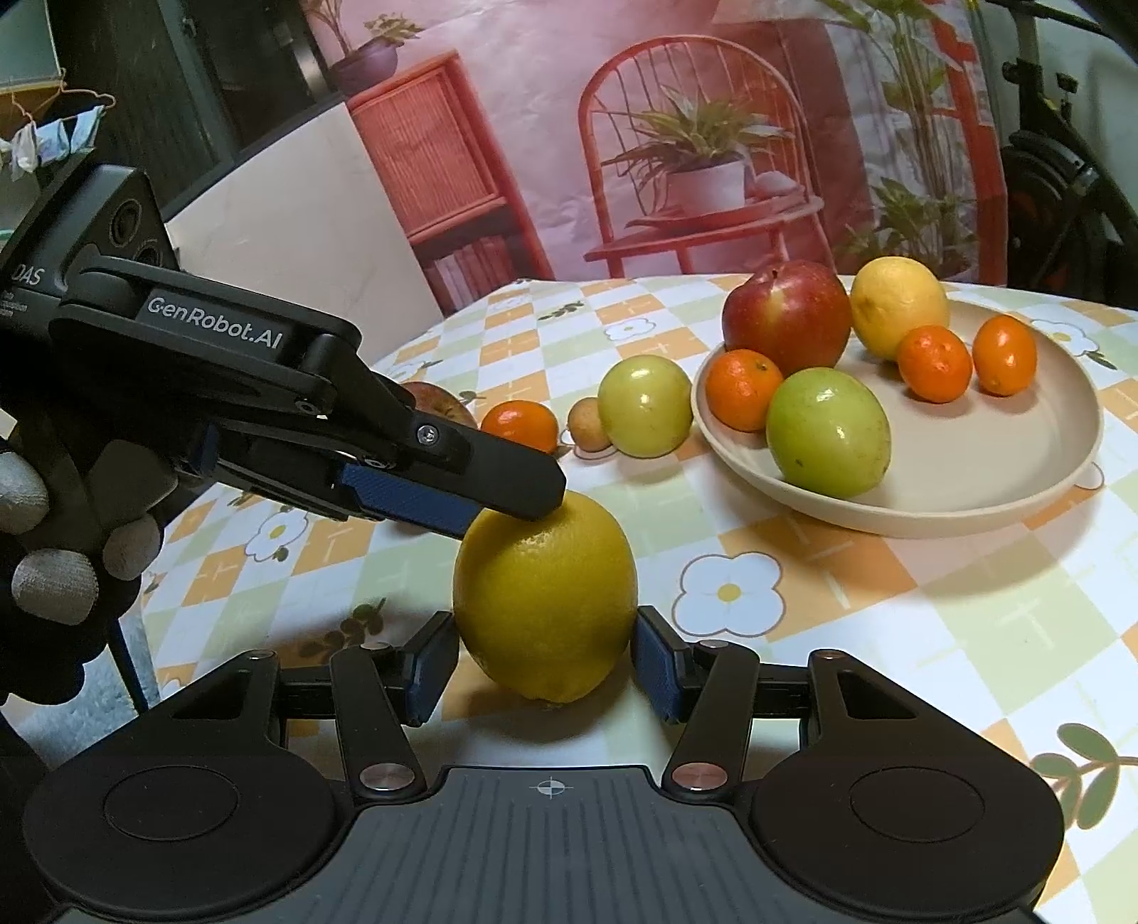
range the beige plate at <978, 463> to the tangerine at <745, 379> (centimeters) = 10.8
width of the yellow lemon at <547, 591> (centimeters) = 4.6
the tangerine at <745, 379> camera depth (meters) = 0.211
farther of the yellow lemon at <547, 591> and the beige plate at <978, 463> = beige plate
